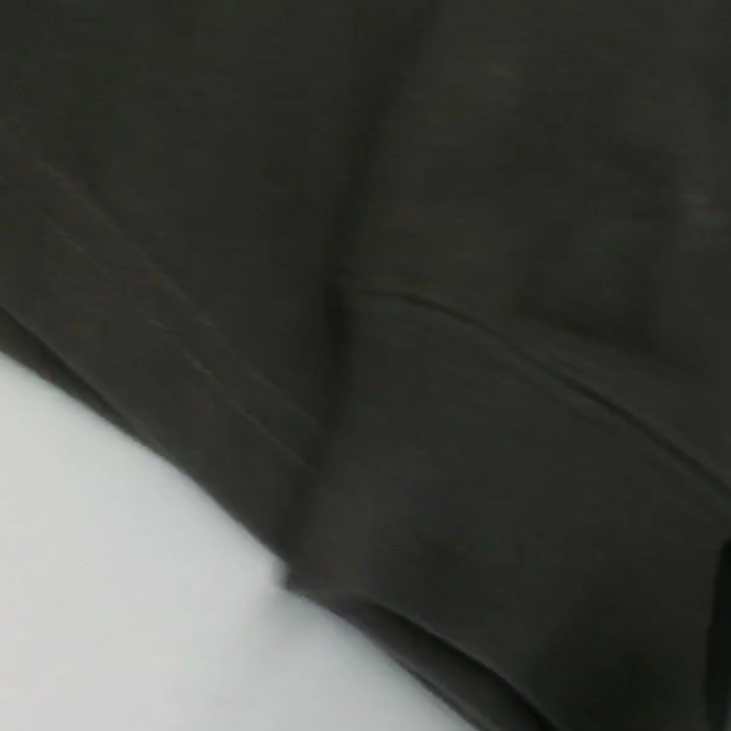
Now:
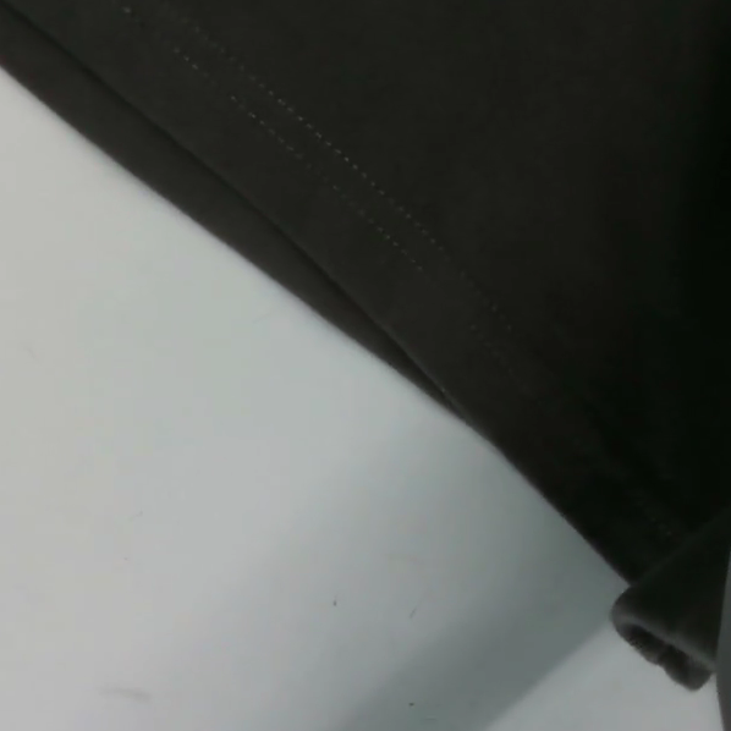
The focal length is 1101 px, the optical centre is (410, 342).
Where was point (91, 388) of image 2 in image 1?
out of view
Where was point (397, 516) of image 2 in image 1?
[176, 658]
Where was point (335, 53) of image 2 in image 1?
[45, 49]
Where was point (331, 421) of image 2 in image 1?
[76, 534]
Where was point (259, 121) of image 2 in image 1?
out of view
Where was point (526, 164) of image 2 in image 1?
[307, 179]
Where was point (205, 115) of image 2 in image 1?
out of view
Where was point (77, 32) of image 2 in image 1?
out of view
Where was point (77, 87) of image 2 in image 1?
out of view
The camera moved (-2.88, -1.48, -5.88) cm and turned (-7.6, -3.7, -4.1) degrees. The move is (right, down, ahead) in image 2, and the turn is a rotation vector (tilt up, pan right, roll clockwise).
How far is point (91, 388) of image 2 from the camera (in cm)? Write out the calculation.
Match in image 1: out of view, so can't triangulate
Depth by eye: about 25.6 cm
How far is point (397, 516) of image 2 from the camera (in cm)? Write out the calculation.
Match in image 1: (176, 658)
Lens distortion: small
Without the rotation = (176, 658) rotated by (7.6, 3.7, 4.1) degrees = (239, 488)
Parallax in x = 239 - 397 = -158 px
Pixels from centre = 239 - 410 = -171 px
Depth = (focal length * move right - pixels from centre * move ahead) / parallax = (1101 * (-2.88) - (-171) * (-5.88)) / (-158) = (-3170.88 - 1005.48) / (-158) = -4176.36 / (-158) = 26.4 cm
